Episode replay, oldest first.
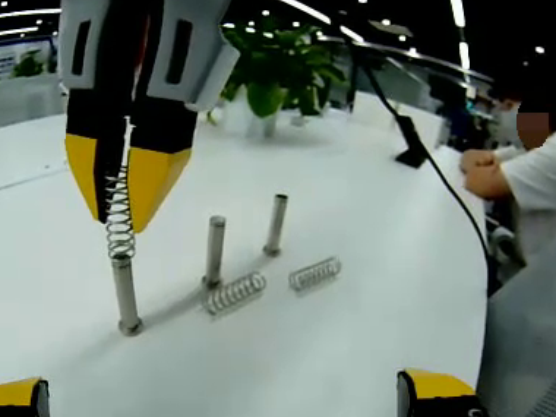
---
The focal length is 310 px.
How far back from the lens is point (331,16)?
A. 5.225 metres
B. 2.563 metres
A

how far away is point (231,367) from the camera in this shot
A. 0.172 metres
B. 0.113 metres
A

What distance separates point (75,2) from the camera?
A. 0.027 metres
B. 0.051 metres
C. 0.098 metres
C

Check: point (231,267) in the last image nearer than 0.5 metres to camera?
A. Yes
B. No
A

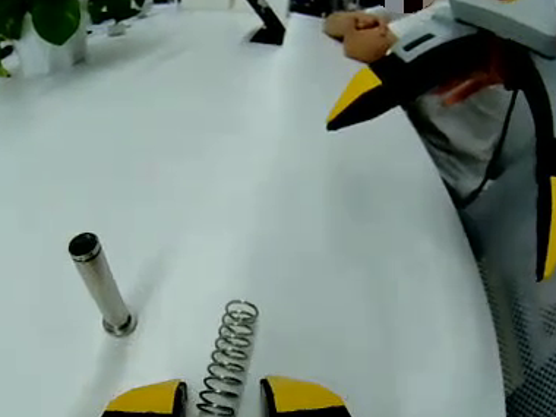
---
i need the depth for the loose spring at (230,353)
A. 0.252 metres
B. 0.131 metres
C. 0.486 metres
B

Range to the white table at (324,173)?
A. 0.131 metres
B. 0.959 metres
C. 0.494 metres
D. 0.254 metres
D

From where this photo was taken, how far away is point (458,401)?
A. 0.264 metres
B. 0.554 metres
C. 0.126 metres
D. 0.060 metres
C

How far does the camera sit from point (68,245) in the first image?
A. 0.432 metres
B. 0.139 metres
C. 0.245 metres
C

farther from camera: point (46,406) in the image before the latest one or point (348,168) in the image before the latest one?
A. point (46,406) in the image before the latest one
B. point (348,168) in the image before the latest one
B

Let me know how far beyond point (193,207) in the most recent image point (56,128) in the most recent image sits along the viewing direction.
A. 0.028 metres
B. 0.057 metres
B

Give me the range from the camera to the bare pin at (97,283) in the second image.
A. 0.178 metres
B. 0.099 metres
B

